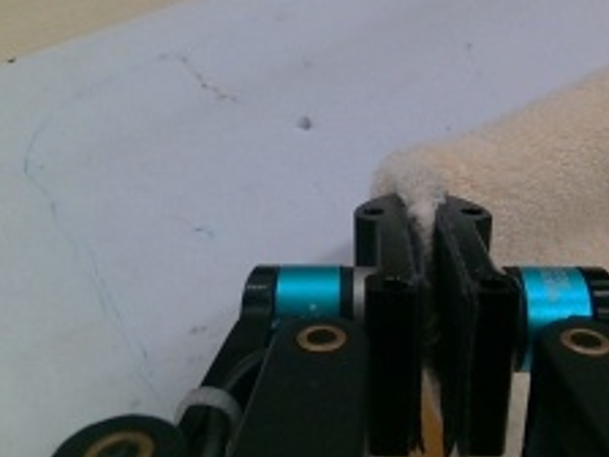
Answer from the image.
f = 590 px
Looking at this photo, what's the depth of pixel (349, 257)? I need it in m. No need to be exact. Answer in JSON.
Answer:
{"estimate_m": 0.19}
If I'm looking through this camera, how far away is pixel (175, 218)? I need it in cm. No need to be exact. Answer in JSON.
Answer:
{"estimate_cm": 20}
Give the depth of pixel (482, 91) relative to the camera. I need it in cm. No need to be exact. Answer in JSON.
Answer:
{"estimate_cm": 23}
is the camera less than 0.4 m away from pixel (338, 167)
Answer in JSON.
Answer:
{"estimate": true}
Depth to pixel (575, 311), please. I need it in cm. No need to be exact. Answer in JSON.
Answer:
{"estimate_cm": 8}
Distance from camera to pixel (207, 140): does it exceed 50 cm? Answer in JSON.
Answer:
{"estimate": false}
